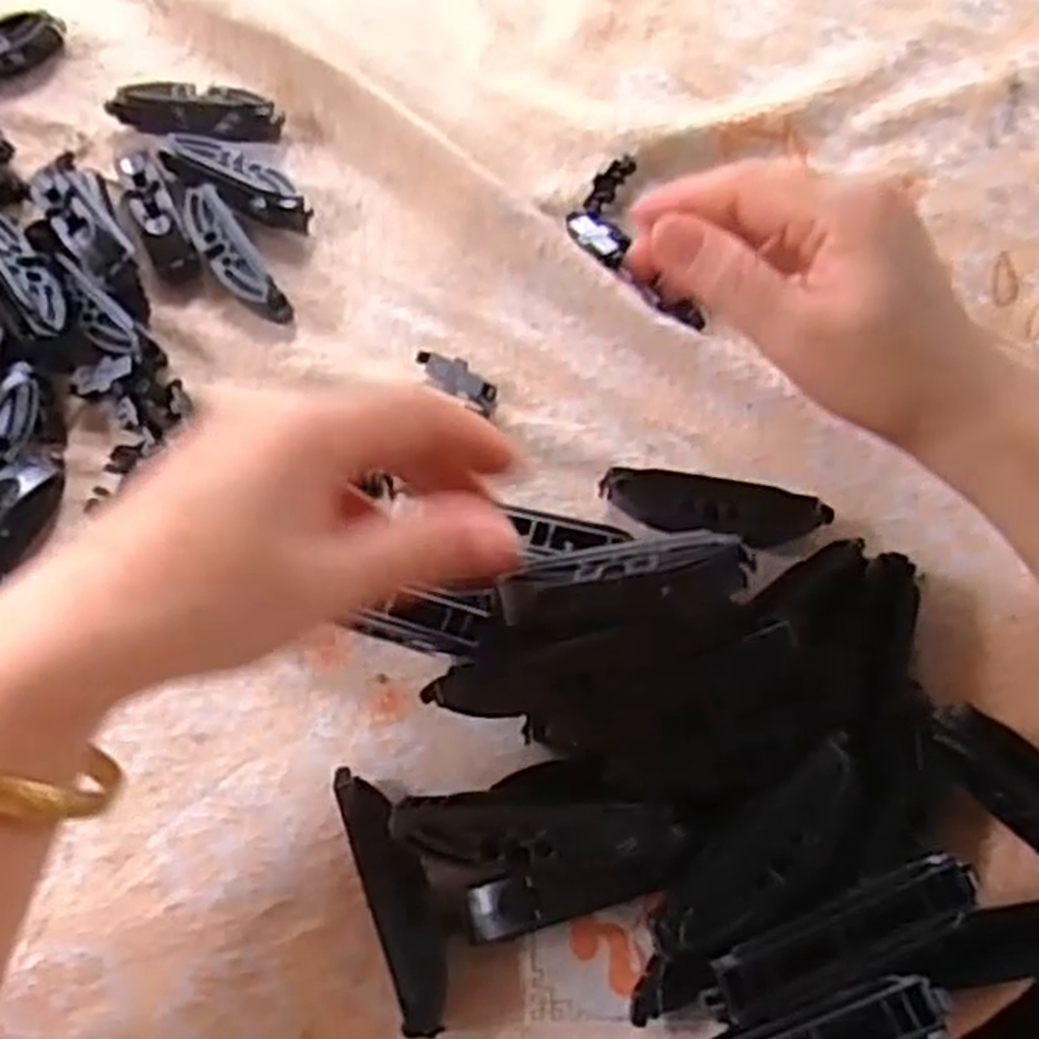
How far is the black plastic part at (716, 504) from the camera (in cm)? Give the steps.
Endpoints: (599, 483), (832, 521)
Actual span ≈ 8.4 cm
Span in pixels = √((832 − 599)² + (521 − 483)²) = 236 px
Focal length ≈ 990 px
Depth = focal length × actual span / span in pixels = 990 × 8.4 / 236 = 35.2 cm
